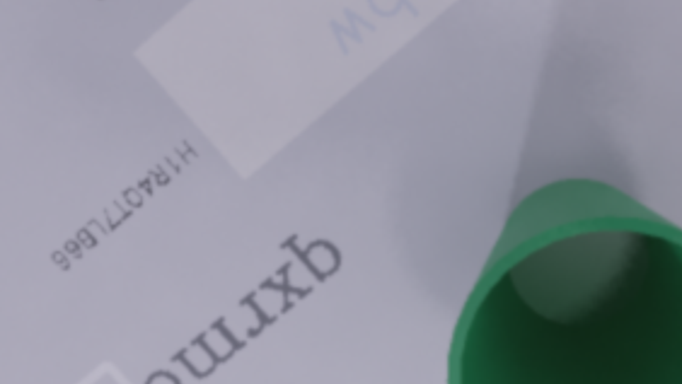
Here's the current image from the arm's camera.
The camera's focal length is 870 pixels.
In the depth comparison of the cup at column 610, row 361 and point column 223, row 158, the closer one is the cup at column 610, row 361.
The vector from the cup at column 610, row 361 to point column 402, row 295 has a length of 7.1 cm.
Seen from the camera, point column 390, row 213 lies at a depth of 28.3 cm.
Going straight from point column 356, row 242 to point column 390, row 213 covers 1.5 cm.
